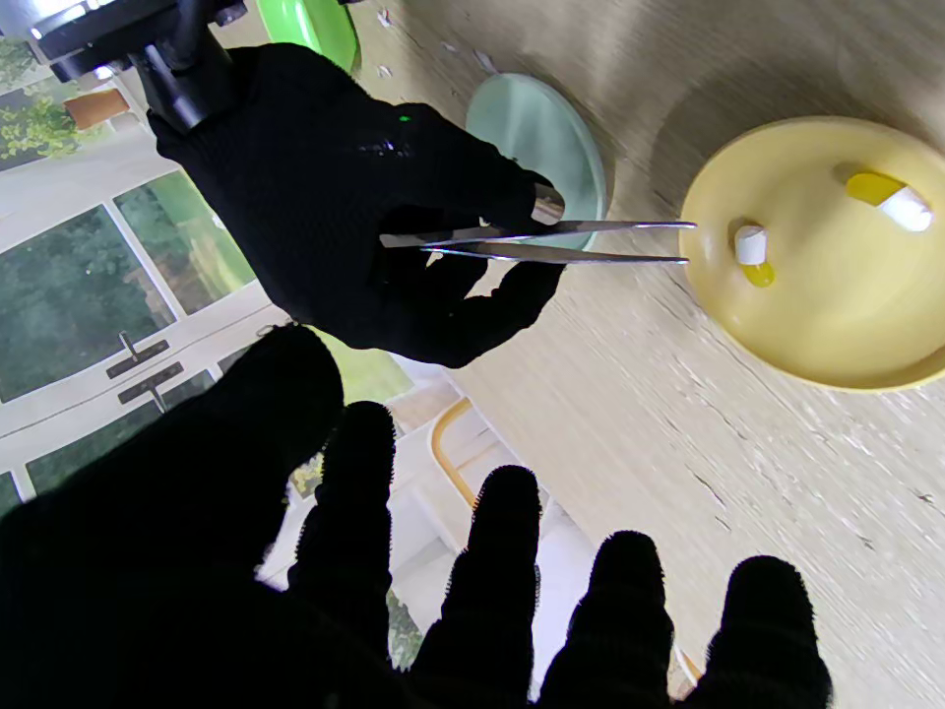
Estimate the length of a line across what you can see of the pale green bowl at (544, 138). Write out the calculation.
Real span ≈ 8.2 cm
Edges: (482, 84), (608, 198)
Span in the image = sqrt((608 - 482)^2 + (198 - 84)^2) = 170 px
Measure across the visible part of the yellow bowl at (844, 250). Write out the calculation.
Real span ≈ 9.0 cm
Edges: (843, 117), (843, 390)
Span in the image = 390 - 117 = 273 px
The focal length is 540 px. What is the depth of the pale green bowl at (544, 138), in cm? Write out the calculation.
Depth = focal length * real span / span in the image = 540 * 8.2 / 170 = 26.0 cm
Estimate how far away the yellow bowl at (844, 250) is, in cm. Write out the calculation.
Depth = focal length * real span / span in the image = 540 * 9.0 / 273 = 17.8 cm
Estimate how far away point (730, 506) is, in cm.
27.8
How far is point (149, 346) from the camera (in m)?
0.691
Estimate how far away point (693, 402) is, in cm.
26.1
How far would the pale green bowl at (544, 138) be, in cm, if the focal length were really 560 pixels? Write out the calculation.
Depth = focal length * real span / span in the image = 560 * 8.2 / 170 = 27.0 cm
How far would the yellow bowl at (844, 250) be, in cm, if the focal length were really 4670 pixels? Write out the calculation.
Depth = focal length * real span / span in the image = 4670 * 9.0 / 273 = 154.0 cm
